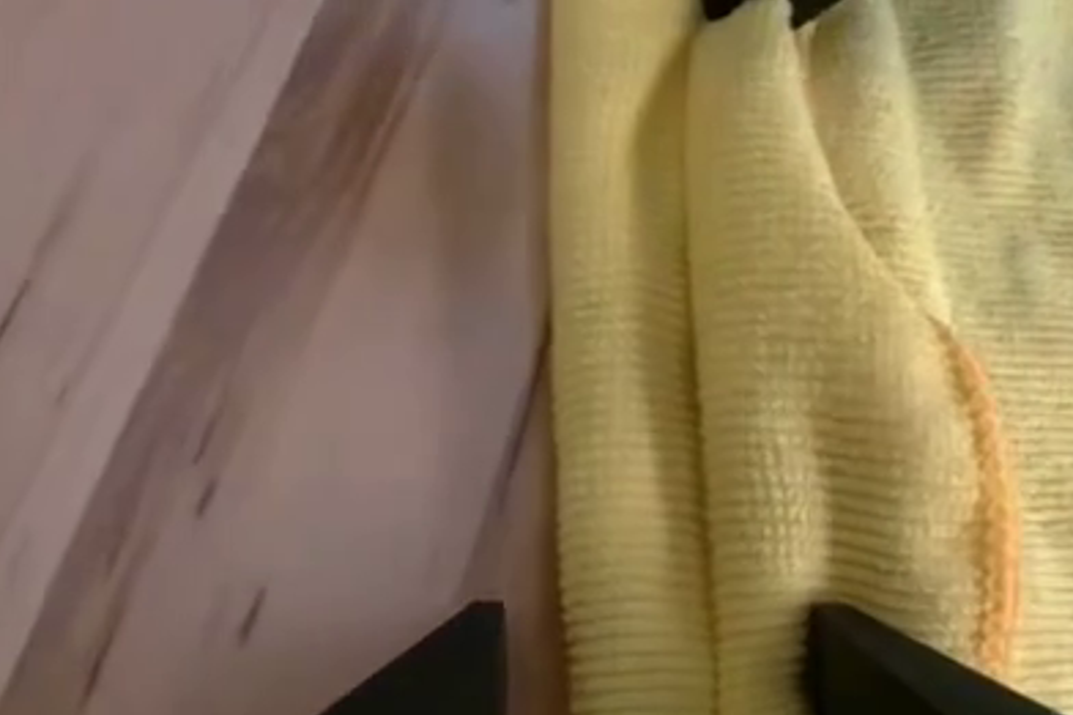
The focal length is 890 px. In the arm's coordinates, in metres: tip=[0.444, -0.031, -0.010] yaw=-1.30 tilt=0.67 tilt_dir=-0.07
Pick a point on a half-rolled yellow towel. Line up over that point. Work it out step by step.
Half-rolled yellow towel: pixel (844, 488)
Where the gripper would land: (659, 642)
Gap right in the picture ≈ 0.021 m
Gap up in the picture ≈ 0.018 m
Picture right, in the arm's axes = (cos(yaw), sin(yaw)) = (cos(-1.30), sin(-1.30)) = (0.267, -0.964)
Picture up, in the arm's axes = (-sin(yaw), cos(yaw)) = (0.964, 0.267)
Move = gap right × picture right + gap up × picture up = 0.021 × (0.267, -0.964) + 0.018 × (0.964, 0.267) = (0.023, -0.015) m
Target = tip + move = (0.444, -0.031) + (0.023, -0.015) = (0.467, -0.046) m
Length of the move = √(0.023² + (-0.015)²) = 0.027 m
Lined up to begin with (within 0.02 m)? 0.027 ≥ 0.02, so no
